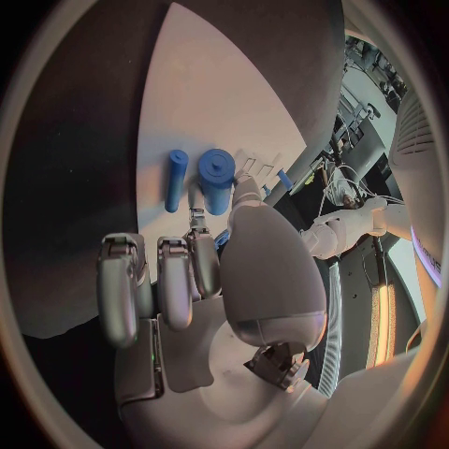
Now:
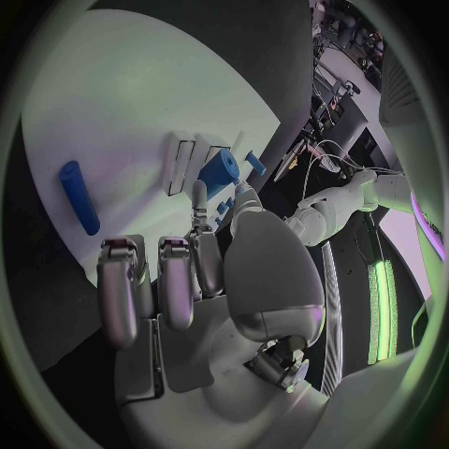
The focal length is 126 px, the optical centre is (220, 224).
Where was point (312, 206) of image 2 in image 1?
[327, 223]
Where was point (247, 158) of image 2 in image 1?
[278, 174]
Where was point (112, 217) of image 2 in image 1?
[180, 202]
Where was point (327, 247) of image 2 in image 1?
[335, 268]
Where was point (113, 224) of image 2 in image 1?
[178, 208]
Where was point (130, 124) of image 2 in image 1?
[220, 137]
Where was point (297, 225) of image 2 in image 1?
[312, 238]
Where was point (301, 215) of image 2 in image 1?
[316, 230]
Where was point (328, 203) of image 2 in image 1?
[341, 223]
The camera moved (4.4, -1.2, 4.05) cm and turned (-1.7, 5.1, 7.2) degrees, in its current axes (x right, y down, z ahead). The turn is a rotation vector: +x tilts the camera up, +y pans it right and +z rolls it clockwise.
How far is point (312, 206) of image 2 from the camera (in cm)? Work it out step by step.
Match in image 1: (327, 223)
Lens distortion: too large to triangulate
Estimated depth ≈ 31.2 cm
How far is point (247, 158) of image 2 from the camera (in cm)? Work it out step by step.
Match in image 1: (278, 174)
Lens distortion: too large to triangulate
Estimated depth ≈ 22.8 cm
